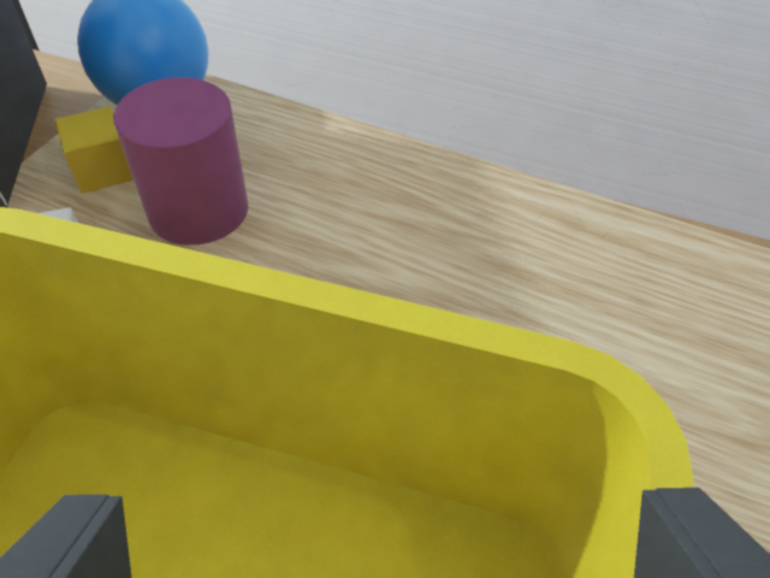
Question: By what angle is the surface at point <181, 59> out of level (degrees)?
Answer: 77°.

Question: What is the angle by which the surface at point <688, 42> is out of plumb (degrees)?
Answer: 0°.

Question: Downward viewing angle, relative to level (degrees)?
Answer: 51°.

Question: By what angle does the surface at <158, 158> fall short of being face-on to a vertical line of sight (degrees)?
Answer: 90°.

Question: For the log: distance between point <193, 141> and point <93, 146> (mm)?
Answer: 65 millimetres.

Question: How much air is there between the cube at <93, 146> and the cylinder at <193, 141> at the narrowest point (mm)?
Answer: 14 millimetres.

